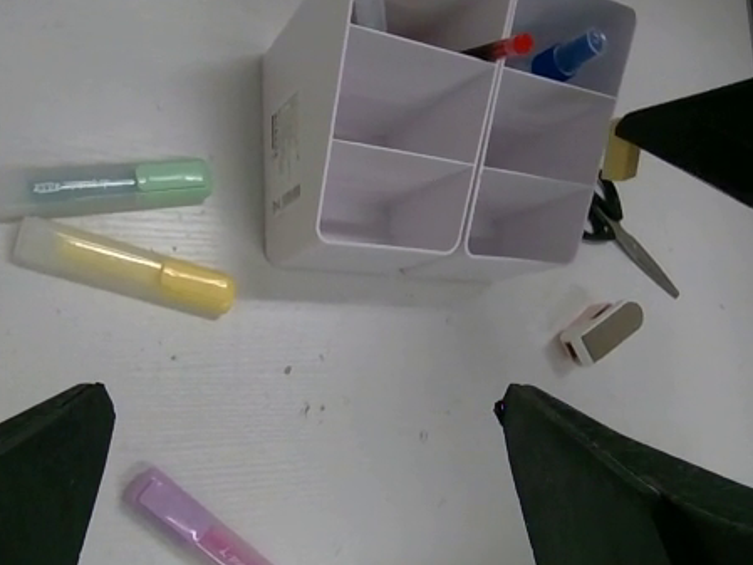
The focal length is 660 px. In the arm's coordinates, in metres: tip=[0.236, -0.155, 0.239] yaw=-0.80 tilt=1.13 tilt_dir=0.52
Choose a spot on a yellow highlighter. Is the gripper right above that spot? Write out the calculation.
Yellow highlighter: pixel (52, 248)
Going straight down, the gripper lands at: (121, 424)
Offset right in the picture ~ -0.041 m
Offset up in the picture ~ 0.089 m
Picture right, in the arm's axes = (cos(yaw), sin(yaw)) = (cos(-0.80), sin(-0.80)) = (0.697, -0.717)
Picture up, in the arm's axes = (-sin(yaw), cos(yaw)) = (0.717, 0.697)
Move = offset right * picture right + offset up * picture up = -0.041 * (0.697, -0.717) + 0.089 * (0.717, 0.697) = (0.035, 0.091) m
Goal = tip + move = (0.236, -0.155) + (0.035, 0.091) = (0.271, -0.064) m
Length of the move = sqrt(0.035**2 + 0.091**2) = 0.097 m
Lined up (within 0.02 m)? 0.097 >= 0.02, so no
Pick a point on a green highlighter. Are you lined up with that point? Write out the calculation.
Green highlighter: pixel (156, 183)
Going straight down, the gripper lands at: (121, 424)
Offset right in the picture ~ 0.009 m
Offset up in the picture ~ 0.130 m
Picture right, in the arm's axes = (cos(yaw), sin(yaw)) = (cos(-0.80), sin(-0.80)) = (0.697, -0.717)
Picture up, in the arm's axes = (-sin(yaw), cos(yaw)) = (0.717, 0.697)
Move = offset right * picture right + offset up * picture up = 0.009 * (0.697, -0.717) + 0.130 * (0.717, 0.697) = (0.099, 0.084) m
Goal = tip + move = (0.236, -0.155) + (0.099, 0.084) = (0.335, -0.071) m
Length of the move = sqrt(0.099**2 + 0.084**2) = 0.130 m
Lined up (within 0.02 m)? 0.130 >= 0.02, so no
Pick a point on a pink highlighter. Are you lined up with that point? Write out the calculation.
Pink highlighter: pixel (153, 493)
Going straight down, the gripper lands at: (121, 424)
Offset right in the picture ~ 0.016 m
Offset up in the picture ~ -0.037 m
Picture right, in the arm's axes = (cos(yaw), sin(yaw)) = (cos(-0.80), sin(-0.80)) = (0.697, -0.717)
Picture up, in the arm's axes = (-sin(yaw), cos(yaw)) = (0.717, 0.697)
Move = offset right * picture right + offset up * picture up = 0.016 * (0.697, -0.717) + (-0.037) * (0.717, 0.697) = (-0.015, -0.037) m
Goal = tip + move = (0.236, -0.155) + (-0.015, -0.037) = (0.221, -0.192) m
Length of the move = sqrt((-0.015)**2 + (-0.037)**2) = 0.040 m
Lined up (within 0.02 m)? 0.040 >= 0.02, so no
